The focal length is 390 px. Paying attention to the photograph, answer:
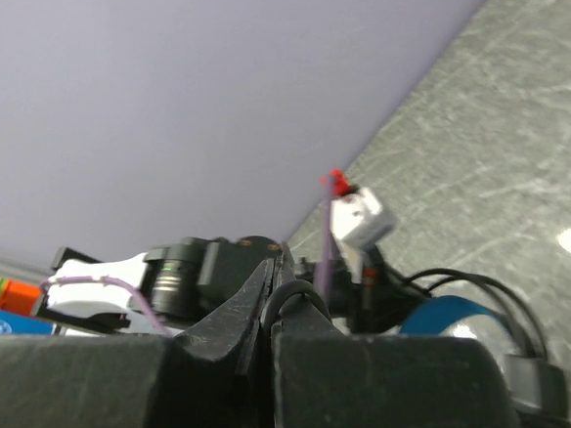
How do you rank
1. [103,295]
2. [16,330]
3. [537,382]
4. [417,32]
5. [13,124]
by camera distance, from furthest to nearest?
1. [16,330]
2. [417,32]
3. [13,124]
4. [103,295]
5. [537,382]

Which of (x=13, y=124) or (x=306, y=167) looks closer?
(x=13, y=124)

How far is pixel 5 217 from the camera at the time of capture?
0.744m

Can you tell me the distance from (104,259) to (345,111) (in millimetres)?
615

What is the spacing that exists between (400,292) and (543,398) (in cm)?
14.5

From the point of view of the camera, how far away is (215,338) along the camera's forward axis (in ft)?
0.240

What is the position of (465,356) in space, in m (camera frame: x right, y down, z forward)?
(0.015, 0.012, 0.032)

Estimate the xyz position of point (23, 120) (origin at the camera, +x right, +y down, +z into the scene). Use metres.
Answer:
(-0.450, -0.160, 0.659)

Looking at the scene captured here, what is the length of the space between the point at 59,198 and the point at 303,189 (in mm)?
500

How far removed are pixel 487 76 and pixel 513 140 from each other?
0.495 ft

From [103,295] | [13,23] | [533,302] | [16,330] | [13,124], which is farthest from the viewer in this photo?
[16,330]

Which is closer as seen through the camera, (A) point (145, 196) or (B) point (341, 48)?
(B) point (341, 48)

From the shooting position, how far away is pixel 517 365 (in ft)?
0.846

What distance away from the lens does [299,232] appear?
35.93 inches

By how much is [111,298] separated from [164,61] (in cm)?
44.2

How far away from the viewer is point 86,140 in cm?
70.2

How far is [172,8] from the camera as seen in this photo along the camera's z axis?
62.3cm

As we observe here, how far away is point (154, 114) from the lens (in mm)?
707

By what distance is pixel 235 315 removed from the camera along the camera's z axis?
0.088 meters

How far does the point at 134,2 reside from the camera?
606 mm

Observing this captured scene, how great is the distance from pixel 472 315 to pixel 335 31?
567 millimetres

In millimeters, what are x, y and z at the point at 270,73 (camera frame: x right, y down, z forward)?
(-28, -261, 717)

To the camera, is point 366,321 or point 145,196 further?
point 145,196
